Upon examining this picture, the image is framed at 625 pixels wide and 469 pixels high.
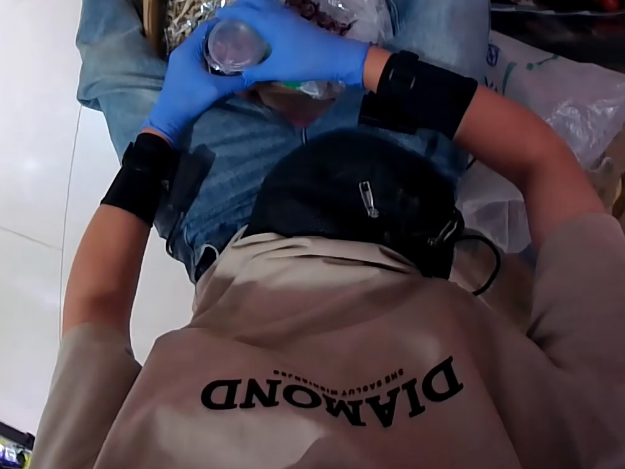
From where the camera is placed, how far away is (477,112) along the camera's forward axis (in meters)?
0.340

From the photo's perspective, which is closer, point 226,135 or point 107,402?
point 107,402

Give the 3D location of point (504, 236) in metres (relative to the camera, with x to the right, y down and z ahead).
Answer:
(0.315, 0.011, 0.568)

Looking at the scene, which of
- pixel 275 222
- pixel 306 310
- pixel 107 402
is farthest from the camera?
pixel 275 222

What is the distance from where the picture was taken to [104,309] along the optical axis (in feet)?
1.152

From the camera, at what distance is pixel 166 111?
433 millimetres

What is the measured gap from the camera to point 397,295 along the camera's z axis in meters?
0.352

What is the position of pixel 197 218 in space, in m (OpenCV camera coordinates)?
(-0.144, -0.019, 0.467)

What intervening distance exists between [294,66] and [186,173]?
0.185 metres

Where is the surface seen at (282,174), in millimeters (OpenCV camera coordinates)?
(-32, -66, 416)

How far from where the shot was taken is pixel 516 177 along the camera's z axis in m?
0.368

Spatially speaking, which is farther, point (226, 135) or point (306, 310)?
point (226, 135)

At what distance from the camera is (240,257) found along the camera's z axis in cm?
41.2

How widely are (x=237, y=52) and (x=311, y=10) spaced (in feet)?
0.569

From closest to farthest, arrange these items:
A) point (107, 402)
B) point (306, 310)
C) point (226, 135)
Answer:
1. point (107, 402)
2. point (306, 310)
3. point (226, 135)

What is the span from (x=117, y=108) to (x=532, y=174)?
547 millimetres

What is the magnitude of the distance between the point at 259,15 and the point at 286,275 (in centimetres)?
28.7

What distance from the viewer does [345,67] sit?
1.230 ft

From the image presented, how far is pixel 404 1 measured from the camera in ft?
1.654

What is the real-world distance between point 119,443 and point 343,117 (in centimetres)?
44.0

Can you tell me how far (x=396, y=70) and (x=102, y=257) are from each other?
36.8cm

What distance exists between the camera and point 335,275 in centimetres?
36.1

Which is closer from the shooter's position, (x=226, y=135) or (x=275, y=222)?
(x=275, y=222)
